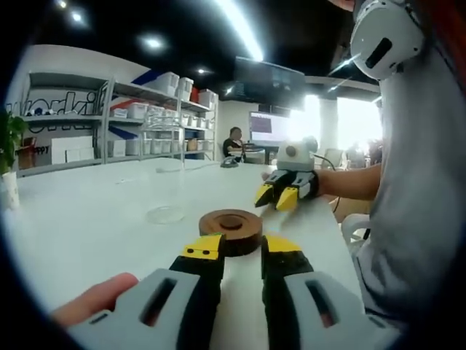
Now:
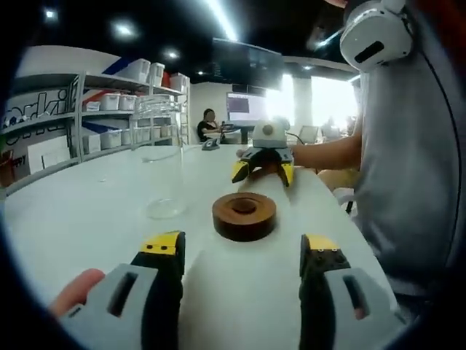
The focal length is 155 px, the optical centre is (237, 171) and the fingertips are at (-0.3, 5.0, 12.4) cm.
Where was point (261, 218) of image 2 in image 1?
[246, 234]
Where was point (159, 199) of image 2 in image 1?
[159, 206]
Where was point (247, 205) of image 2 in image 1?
[234, 222]
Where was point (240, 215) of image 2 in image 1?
[225, 230]
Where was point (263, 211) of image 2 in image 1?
[249, 228]
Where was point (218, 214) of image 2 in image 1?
[203, 226]
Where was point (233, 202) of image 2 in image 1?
[221, 217]
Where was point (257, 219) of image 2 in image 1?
[242, 235]
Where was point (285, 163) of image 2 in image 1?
[291, 187]
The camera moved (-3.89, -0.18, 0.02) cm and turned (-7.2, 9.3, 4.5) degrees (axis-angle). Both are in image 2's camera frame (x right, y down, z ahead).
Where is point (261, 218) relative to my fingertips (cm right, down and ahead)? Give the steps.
Match in image 1: (246, 234)
Lens distortion: small
Without the rotation = (246, 234) rotated by (7.2, -9.3, -4.5) degrees = (225, 212)
Disparity in x = 225 - 261 = -36 px
Pixels from centre = 225 - 237 = -12 px
Depth = (focal length * move right - pixels from centre * move ahead) / disparity = (155 * (-3.89) - (-12) * 0.02) / (-36) = (-602.95 - (-0.24)) / (-36) = -602.71 / (-36) = 16.7 cm
Right of the camera ~ 2.7 cm
Down from the camera ~ 5.3 cm
Offset = (right, down, depth) - fingertips = (2.7, 5.3, 16.7) - (-0.3, 5.0, 12.4) = (3.0, 0.3, 4.3) cm
Would closing now pinch that exact spot? no
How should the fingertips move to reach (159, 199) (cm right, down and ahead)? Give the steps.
Match in image 1: (159, 206)
Lens distortion: large, but it mostly cancels out here
Without the rotation = (159, 206) rotated by (7.2, -9.3, -4.5) degrees = (129, 196)
Disparity in x = 129 - 159 = -30 px
Pixels from centre = 129 - 237 = -108 px
Depth = (focal length * move right - pixels from centre * move ahead) / disparity = (155 * (-3.89) - (-108) * 0.02) / (-30) = (-602.95 - (-2.16)) / (-30) = -600.79 / (-30) = 20.0 cm
Right of the camera ~ -11.3 cm
Down from the camera ~ 4.0 cm
Offset = (right, down, depth) - fingertips = (-11.3, 4.0, 20.0) - (-0.3, 5.0, 12.4) = (-11.0, -1.0, 7.6) cm
Would closing now pinch that exact spot? no
